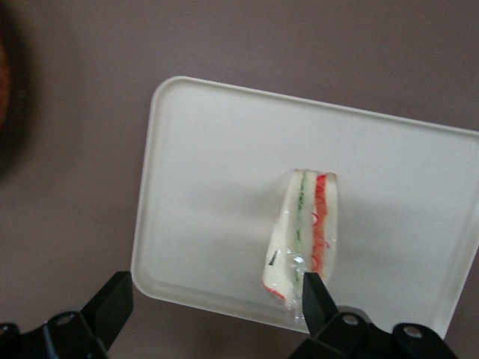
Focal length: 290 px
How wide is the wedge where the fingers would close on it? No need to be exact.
68 mm
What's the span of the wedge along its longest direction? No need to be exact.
146 mm
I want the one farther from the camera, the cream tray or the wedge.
the cream tray
